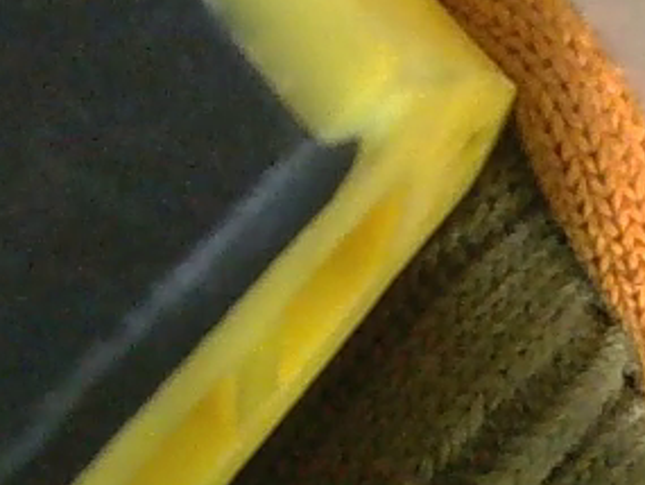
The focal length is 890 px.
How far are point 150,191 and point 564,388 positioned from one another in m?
0.036

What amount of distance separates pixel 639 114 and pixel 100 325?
42 mm

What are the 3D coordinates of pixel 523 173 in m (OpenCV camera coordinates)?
(0.015, -0.005, 0.066)

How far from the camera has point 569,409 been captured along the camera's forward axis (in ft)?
0.201

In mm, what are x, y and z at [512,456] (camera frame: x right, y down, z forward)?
(13, 15, 60)

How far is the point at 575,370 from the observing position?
0.063 m

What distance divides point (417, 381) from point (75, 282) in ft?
0.105

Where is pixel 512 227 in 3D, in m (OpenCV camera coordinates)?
(0.014, -0.001, 0.065)

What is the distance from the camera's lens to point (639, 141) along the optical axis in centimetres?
6.2

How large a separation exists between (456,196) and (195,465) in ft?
0.087

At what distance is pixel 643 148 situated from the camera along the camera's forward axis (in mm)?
62

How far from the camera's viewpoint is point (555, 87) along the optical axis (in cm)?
6.1

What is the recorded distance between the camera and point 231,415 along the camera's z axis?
4.8 cm

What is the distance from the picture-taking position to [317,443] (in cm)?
6.4

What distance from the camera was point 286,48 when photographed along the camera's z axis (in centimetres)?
4.3

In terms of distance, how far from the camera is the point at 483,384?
0.203 feet

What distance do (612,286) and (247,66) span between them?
3.4 cm
